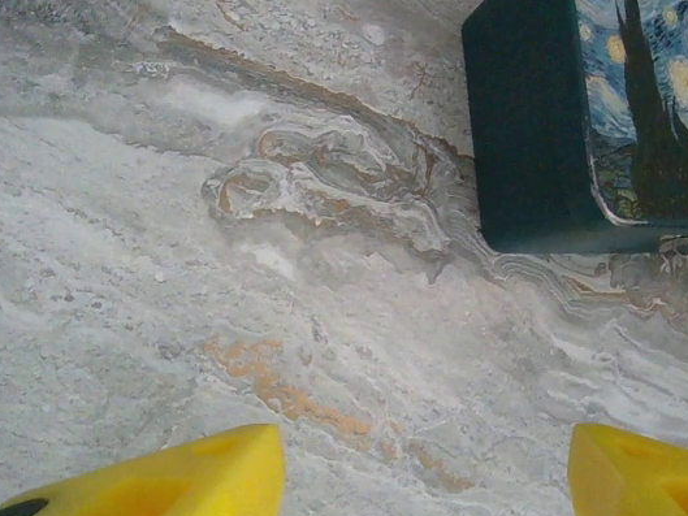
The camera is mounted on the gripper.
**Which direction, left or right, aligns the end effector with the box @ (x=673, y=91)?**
right

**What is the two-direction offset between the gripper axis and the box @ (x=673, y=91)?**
9.9 cm right and 4.5 cm up

